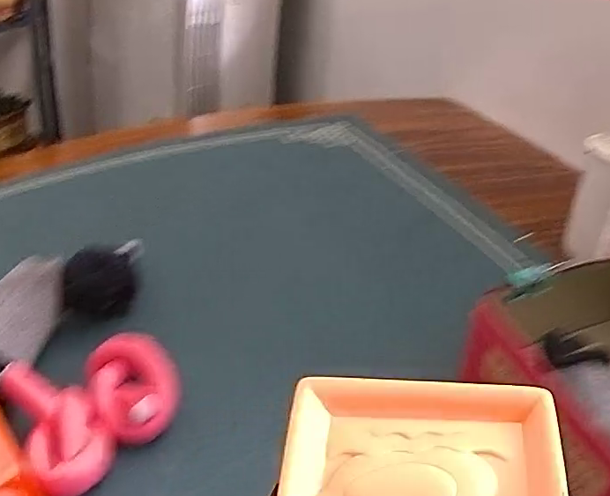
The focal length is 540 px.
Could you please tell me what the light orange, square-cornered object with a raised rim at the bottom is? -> A shallow tray or dish
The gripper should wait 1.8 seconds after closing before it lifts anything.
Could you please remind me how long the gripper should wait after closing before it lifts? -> 1.8 seconds
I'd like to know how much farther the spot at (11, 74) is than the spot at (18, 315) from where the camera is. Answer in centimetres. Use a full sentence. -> Relative to the camera, the spot at (11, 74) is deeper than the spot at (18, 315) by 118.2 centimeters.
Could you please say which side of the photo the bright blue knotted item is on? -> The knotted item is actually pink rather than blue, and it is on the left side.
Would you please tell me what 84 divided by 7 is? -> 84 divided by 7 is 12.
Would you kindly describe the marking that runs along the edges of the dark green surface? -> A pale line border runs along the edges, with a more ornate design at the corner.
